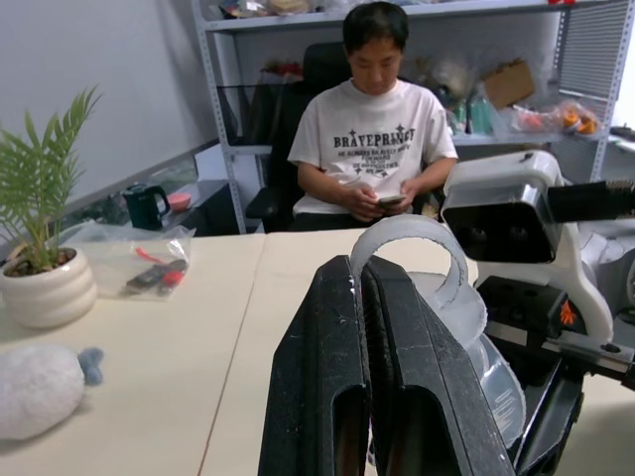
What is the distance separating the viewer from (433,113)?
1215 millimetres

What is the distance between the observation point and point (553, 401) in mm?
141

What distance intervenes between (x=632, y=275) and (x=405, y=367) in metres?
0.221

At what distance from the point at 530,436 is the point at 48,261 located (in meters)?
0.546

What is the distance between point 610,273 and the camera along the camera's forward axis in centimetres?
21.0

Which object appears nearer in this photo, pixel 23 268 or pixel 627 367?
pixel 627 367

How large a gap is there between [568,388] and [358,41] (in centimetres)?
108.6

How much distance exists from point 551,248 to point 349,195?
1015 mm

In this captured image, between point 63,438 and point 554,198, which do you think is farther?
point 63,438

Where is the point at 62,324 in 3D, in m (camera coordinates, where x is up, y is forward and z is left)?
(-0.107, 0.490, 0.321)

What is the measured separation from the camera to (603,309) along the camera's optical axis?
0.171 meters

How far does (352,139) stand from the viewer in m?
1.223

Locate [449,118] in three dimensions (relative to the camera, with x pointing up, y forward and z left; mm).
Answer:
(478, 1527, -525)

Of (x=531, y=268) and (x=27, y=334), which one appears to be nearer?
(x=531, y=268)

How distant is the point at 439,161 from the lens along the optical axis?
48.64 inches

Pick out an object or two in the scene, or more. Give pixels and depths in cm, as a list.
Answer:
- person (372, 130): 121.0 cm
- plant pot (45, 288): 46.7 cm

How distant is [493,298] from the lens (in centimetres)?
17.5

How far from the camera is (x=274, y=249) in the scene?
2.160ft
